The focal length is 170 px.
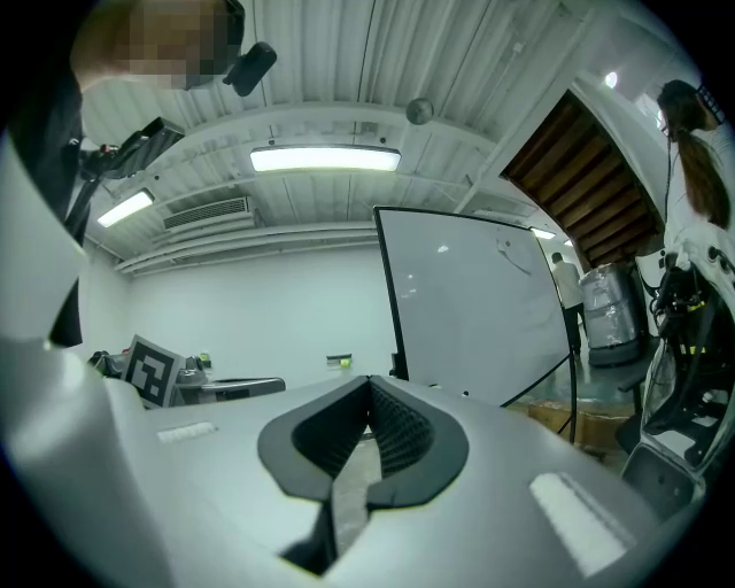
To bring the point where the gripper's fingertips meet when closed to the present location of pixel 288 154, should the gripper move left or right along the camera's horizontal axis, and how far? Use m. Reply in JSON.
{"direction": "left", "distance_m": 0.605}

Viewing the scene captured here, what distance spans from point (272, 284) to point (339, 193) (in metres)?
1.434

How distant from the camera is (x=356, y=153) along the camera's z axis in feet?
3.740

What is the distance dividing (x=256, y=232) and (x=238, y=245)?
0.349 meters

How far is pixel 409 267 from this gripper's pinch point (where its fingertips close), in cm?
57.8

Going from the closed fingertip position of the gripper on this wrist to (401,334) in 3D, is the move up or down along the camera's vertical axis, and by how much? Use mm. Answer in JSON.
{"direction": "down", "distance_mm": 88}

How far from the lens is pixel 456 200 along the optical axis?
2.092 m

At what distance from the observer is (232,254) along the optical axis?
2.082 meters

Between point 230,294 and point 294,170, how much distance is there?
5.886 ft

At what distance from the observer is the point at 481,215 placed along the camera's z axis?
2114 mm

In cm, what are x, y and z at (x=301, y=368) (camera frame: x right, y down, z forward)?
(-80.7, 90.2, 188.9)

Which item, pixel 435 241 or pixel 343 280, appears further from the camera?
pixel 343 280

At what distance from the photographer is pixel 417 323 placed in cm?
58.2

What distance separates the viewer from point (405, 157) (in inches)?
59.85

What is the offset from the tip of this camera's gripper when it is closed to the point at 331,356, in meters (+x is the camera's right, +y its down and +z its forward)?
(-0.440, 0.704, 1.838)

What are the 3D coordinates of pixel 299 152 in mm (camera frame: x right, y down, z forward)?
(-529, -1060, 1045)

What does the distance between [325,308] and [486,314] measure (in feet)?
5.975

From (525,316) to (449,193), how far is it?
6.341 feet

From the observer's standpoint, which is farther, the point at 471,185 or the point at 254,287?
the point at 254,287

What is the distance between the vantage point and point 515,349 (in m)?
0.631

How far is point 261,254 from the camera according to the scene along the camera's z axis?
2.144 meters

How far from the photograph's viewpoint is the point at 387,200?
2103 mm

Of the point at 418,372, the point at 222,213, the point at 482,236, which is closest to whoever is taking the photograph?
the point at 418,372

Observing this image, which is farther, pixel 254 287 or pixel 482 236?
pixel 254 287

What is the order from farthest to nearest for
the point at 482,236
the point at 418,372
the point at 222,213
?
the point at 222,213 > the point at 482,236 > the point at 418,372

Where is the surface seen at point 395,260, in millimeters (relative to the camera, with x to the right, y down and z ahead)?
(99, -121, 639)

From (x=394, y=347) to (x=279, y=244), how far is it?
6.883ft
